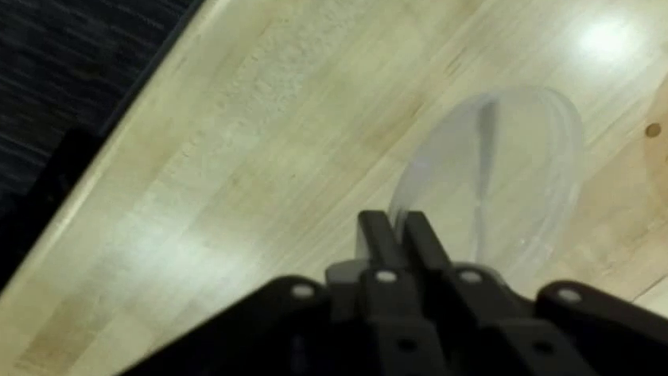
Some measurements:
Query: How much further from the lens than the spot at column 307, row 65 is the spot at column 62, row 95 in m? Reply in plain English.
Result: The spot at column 62, row 95 is more remote from the camera than the spot at column 307, row 65 by 0.985m.
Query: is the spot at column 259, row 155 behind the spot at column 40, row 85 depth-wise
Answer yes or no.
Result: No
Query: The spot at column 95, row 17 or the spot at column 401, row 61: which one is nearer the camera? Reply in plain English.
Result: Weighing the spot at column 95, row 17 against the spot at column 401, row 61 for camera distance, the nearer is the spot at column 401, row 61.
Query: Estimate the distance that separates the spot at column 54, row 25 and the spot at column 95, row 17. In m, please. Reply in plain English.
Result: The actual distance between the spot at column 54, row 25 and the spot at column 95, row 17 is close to 0.087m.
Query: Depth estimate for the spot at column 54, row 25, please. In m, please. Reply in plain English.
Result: Relative to the camera, the spot at column 54, row 25 sits at a depth of 1.156m.
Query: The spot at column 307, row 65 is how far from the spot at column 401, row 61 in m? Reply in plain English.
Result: The Euclidean distance from the spot at column 401, row 61 to the spot at column 307, row 65 measures 0.040m.
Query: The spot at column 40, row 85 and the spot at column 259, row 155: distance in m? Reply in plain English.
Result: A straight line from the spot at column 40, row 85 to the spot at column 259, row 155 would be 1.144m long.
